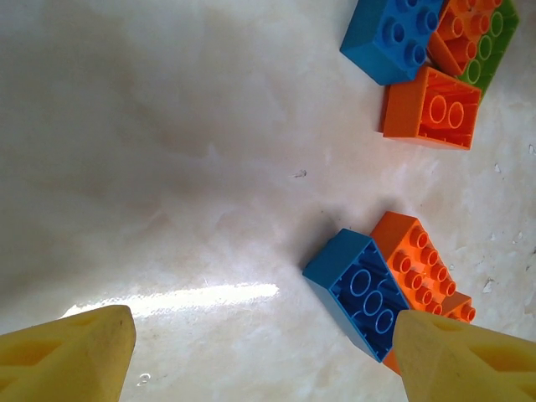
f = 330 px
Specify the displacement of the fingertips to the orange lego at (432, 109), resolved along the gripper's left-right, up-down and forward-back axes. [centimetres] Reply in plain English. The move is 8.2 centimetres right, 4.3 centimetres up and 9.6 centimetres forward.
How far would the fingers have to move in a straight line to touch the blue lego at (389, 31)? [centimetres] Reply in plain English. The blue lego at (389, 31) is 12.1 centimetres away.
